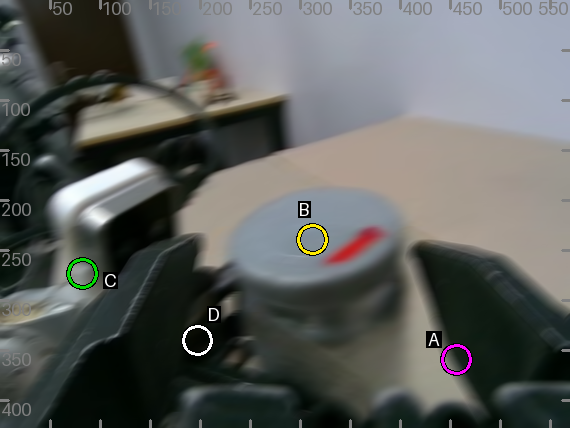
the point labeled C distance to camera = 5.9 inches.
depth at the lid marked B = 3.8 inches.
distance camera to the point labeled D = 6.2 inches.
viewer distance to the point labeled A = 3.2 inches.
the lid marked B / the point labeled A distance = 1.8 inches.
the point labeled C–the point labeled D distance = 2.3 inches.
